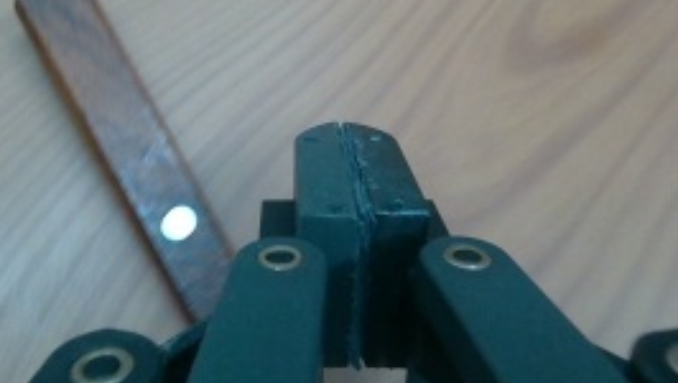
[INFO] pixel (x=179, y=220) range from camera: 11 cm
[INFO] pixel (x=434, y=264) depth estimate: 7 cm
[INFO] more remote of pixel (x=26, y=108) and pixel (x=281, y=49): pixel (x=281, y=49)
[INFO] 3D dist pixel (x=661, y=111) to pixel (x=281, y=49): 11 cm
